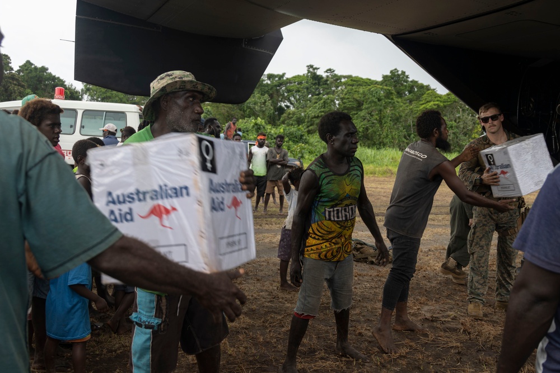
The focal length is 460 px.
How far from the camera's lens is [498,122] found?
15.5 ft

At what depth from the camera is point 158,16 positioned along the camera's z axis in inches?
165

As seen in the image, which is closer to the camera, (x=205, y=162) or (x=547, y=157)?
(x=205, y=162)

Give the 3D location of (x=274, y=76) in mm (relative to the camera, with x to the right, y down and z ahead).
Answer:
(-496, -10225, 43250)

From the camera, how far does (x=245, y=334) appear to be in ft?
14.2

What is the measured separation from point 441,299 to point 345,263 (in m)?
2.42

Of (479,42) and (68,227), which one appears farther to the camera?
(479,42)

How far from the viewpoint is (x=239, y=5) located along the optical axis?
13.0ft

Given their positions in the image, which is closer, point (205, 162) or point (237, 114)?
point (205, 162)

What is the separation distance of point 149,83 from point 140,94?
0.14m

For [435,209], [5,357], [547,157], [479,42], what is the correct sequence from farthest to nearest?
1. [435,209]
2. [479,42]
3. [547,157]
4. [5,357]

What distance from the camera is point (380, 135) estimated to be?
29.7 m

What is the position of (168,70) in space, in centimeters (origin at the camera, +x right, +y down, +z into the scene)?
(-110, -114, 456)

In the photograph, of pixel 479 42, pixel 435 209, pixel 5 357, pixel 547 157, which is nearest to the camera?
pixel 5 357

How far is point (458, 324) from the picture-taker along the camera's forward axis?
4.66 meters

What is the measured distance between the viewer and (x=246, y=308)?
4992mm

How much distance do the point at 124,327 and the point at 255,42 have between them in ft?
10.2

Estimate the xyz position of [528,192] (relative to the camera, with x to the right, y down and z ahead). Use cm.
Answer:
(215, 5, 401)

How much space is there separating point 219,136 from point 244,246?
4.58 m

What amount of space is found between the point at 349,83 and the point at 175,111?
3793cm

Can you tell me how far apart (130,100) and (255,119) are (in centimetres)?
2478

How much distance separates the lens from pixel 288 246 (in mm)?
5383

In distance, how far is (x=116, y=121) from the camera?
39.6 feet
